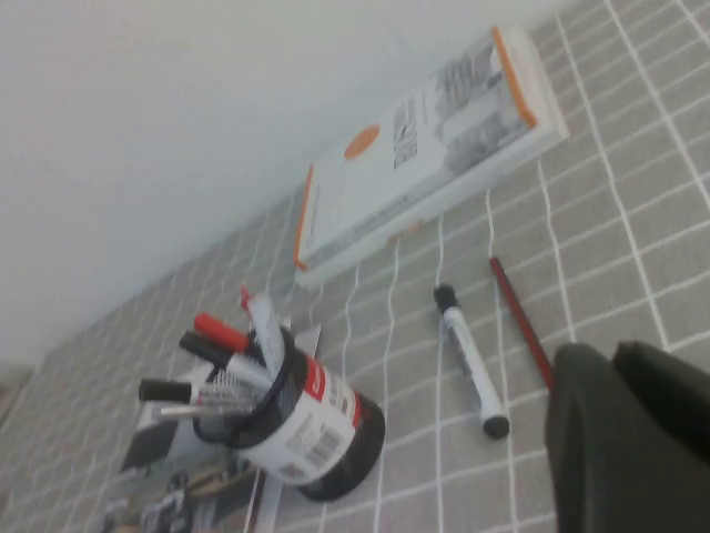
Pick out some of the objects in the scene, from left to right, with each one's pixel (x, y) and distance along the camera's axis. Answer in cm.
1. red marker: [212, 328], 45.5 cm
2. white marker: [243, 398], 45.3 cm
3. white marker: [246, 369], 45.4 cm
4. white box: [493, 109], 57.1 cm
5. white marker: [496, 424], 38.4 cm

